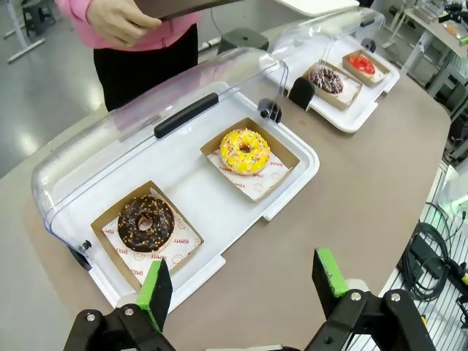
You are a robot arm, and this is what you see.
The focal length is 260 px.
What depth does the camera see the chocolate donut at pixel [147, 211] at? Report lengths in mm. 399 mm.
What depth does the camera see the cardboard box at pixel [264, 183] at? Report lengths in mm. 490 mm.
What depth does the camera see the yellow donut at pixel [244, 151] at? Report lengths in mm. 510 mm.
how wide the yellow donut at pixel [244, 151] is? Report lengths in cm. 9.1 cm.
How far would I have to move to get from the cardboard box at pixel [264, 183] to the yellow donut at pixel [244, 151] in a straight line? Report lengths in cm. 7.3 cm.
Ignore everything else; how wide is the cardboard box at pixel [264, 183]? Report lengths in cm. 14.7 cm.
